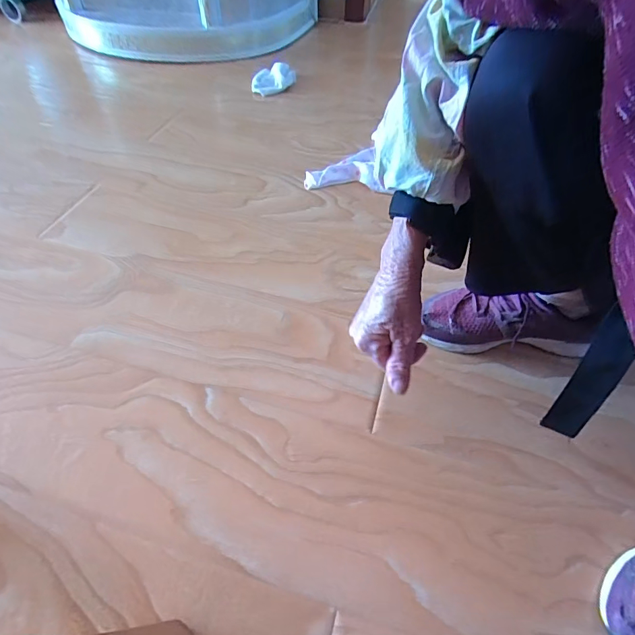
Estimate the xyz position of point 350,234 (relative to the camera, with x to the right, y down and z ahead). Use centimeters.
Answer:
(5.7, -14.2, 69.5)

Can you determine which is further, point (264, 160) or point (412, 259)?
point (264, 160)

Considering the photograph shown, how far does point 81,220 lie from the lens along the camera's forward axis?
70.7 cm

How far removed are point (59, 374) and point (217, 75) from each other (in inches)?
38.74

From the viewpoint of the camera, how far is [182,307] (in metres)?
0.589

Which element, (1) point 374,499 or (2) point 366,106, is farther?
(2) point 366,106

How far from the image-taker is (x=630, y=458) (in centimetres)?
45.0

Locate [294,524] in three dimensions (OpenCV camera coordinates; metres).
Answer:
(-0.022, 0.204, 0.400)

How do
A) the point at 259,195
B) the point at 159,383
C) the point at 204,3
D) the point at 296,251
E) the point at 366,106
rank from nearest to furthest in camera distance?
the point at 159,383 → the point at 296,251 → the point at 259,195 → the point at 366,106 → the point at 204,3

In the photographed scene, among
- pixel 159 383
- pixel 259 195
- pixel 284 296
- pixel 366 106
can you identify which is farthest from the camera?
pixel 366 106

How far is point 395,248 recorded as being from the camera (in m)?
0.373

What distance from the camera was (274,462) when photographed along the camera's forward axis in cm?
43.9

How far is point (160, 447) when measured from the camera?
0.449 m

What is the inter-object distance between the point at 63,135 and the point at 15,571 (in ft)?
2.847

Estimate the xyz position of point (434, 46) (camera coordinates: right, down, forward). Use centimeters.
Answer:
(8.1, -18.6, 27.8)

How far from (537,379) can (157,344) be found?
49.4 cm

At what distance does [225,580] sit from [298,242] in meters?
0.478

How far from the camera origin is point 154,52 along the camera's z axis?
1.192m

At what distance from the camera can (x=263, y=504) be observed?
410mm

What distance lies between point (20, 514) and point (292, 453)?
276 millimetres

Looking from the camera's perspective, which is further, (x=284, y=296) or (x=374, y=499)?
(x=284, y=296)

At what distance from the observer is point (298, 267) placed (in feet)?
2.114

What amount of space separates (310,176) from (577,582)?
2.336 feet
